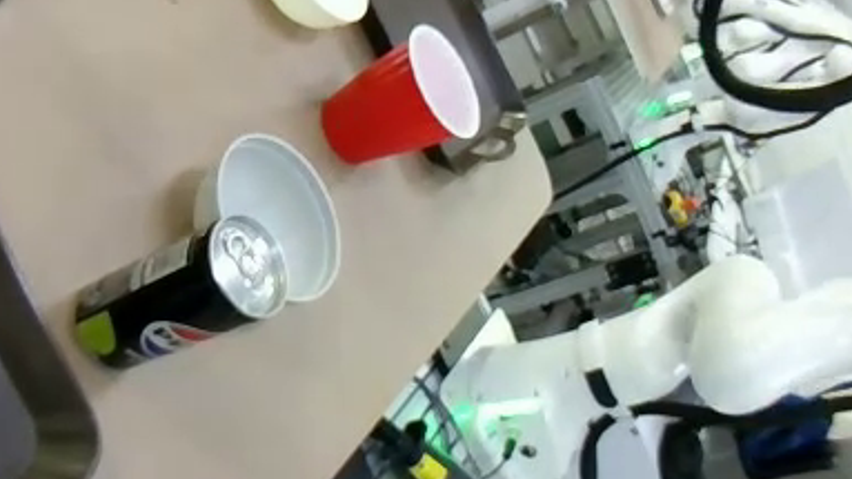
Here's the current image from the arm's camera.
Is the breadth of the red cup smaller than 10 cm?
Yep.

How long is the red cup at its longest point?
Approximately 13.0 cm.

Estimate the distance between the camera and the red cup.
59.8 cm.

